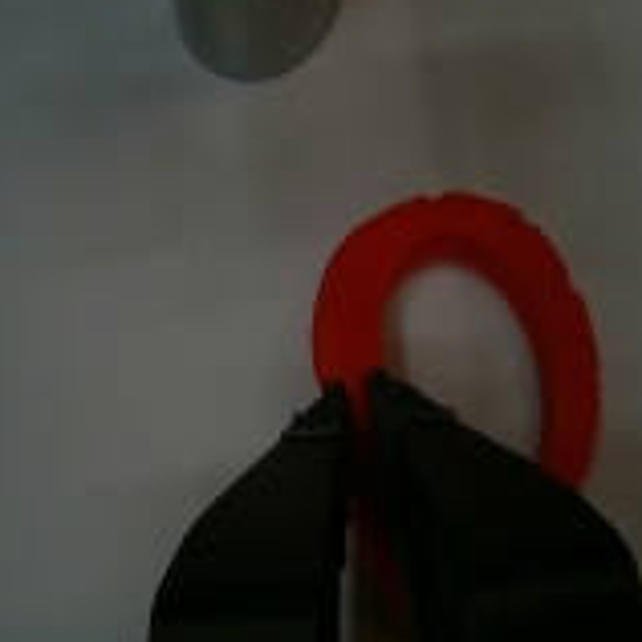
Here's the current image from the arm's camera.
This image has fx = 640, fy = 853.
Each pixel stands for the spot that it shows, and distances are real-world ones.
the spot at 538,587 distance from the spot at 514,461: 2.6 cm
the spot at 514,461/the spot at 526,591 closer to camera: The spot at 526,591
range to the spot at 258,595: 7.3 cm
